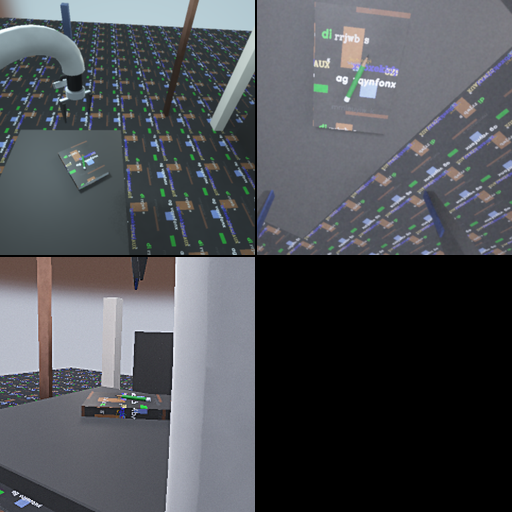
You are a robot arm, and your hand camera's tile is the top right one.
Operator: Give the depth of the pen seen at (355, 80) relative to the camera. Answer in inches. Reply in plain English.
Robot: The distance from the camera to the pen seen at (355, 80) is 14 inches.
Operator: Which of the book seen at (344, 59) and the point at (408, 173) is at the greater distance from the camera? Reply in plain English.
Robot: Given the book seen at (344, 59) and the point at (408, 173), the farther one from the lens is the point at (408, 173).
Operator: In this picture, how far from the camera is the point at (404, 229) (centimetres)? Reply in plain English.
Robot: The range from the camera to the point at (404, 229) is 176 centimetres.
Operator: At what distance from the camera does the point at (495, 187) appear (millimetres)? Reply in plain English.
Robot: The point at (495, 187) lies at roughly 1606 millimetres from the camera.
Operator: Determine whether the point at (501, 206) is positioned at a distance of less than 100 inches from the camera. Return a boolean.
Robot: true
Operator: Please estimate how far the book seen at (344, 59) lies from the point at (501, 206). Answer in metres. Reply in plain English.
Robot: Going straight from the book seen at (344, 59) to the point at (501, 206) covers 1.85 metres.
